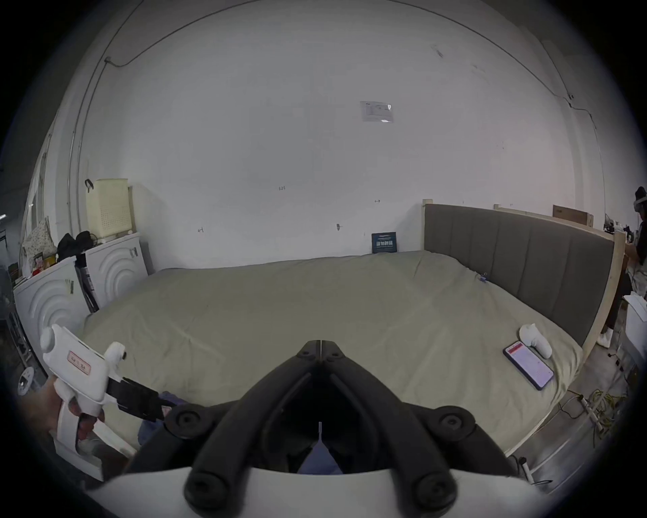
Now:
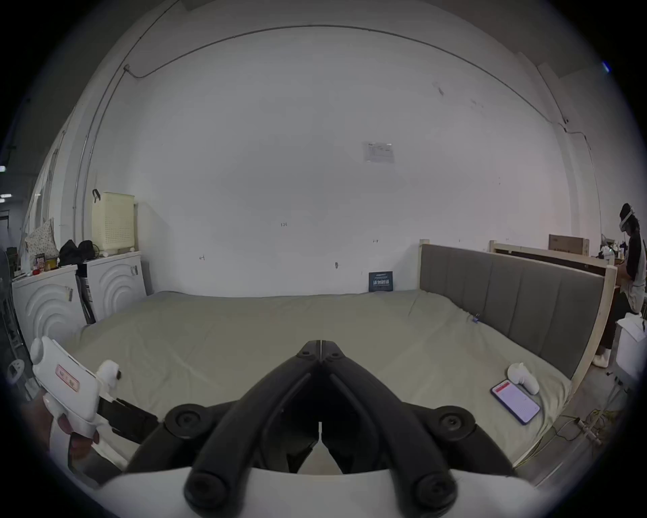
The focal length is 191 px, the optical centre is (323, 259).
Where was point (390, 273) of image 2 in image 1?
[394, 234]
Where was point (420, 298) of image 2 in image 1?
[424, 259]
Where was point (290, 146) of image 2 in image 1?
[284, 110]
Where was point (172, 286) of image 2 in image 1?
[173, 262]
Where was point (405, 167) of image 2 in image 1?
[405, 127]
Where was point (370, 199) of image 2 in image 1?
[370, 159]
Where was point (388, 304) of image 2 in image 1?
[392, 268]
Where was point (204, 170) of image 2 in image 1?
[196, 142]
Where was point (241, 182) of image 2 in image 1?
[235, 149]
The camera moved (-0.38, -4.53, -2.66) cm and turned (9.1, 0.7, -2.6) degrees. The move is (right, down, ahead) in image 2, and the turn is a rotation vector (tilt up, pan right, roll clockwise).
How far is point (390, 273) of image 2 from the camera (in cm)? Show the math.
Match in image 1: (394, 234)
Lens distortion: small
Corrected for the turn = (394, 234) rotated by (-9.1, -0.7, 2.6) degrees = (391, 268)
Disparity in y = 268 - 273 = -5 px, too small to triangulate
Depth ≈ 128.2 cm
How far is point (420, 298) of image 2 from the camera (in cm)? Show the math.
Match in image 1: (424, 259)
Lens distortion: too large to triangulate
Depth ≈ 97.1 cm
